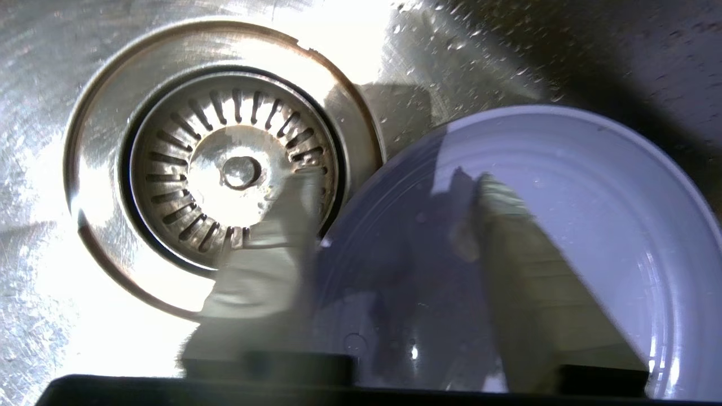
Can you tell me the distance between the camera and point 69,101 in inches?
5.48

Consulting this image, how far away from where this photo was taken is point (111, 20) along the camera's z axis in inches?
5.59

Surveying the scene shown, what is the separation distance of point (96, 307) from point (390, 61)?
0.545 feet

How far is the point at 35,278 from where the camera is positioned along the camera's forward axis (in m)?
0.14

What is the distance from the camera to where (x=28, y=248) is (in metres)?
0.14

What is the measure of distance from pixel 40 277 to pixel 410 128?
0.17 meters

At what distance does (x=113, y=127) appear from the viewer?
0.15m

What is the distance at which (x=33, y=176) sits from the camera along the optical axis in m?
0.15

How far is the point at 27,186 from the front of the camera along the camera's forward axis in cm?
14.7

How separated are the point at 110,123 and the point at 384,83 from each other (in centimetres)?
11.9

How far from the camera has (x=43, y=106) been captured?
0.14m

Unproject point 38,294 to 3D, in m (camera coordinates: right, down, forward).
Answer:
(-0.131, 0.036, 0.145)

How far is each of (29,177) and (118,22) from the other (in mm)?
73

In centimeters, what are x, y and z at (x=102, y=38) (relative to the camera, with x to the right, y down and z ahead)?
(-10.3, -6.6, 14.2)
